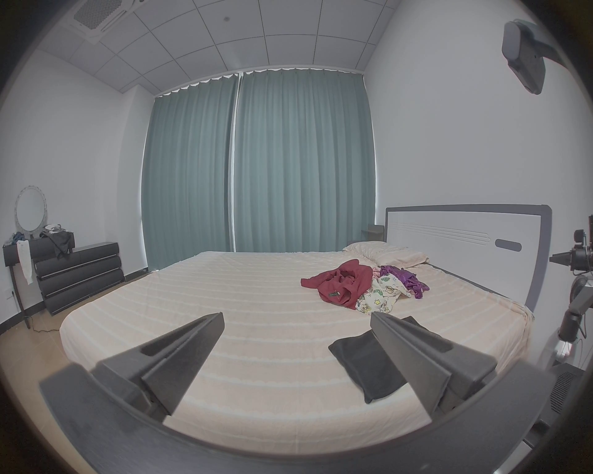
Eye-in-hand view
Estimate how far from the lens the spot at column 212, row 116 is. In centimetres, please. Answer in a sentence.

It's about 167 cm away.

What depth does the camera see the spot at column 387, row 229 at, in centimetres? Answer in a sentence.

It's 156 cm away.

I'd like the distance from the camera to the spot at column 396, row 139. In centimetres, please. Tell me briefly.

128 cm or so.

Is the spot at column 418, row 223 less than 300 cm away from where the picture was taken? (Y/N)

Y

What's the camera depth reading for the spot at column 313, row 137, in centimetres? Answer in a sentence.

It's roughly 175 cm from the lens.

